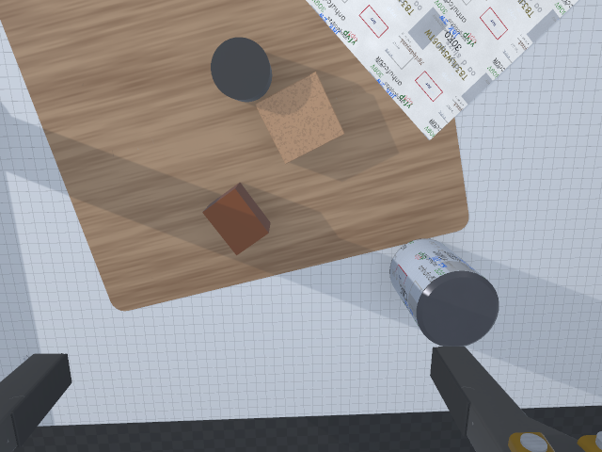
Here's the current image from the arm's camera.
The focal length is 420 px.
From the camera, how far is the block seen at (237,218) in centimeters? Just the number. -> 41.0
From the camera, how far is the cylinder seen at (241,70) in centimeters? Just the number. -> 37.0
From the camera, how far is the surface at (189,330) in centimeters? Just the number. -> 48.5
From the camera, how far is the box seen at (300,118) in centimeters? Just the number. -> 40.0
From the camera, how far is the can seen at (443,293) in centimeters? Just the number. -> 36.3
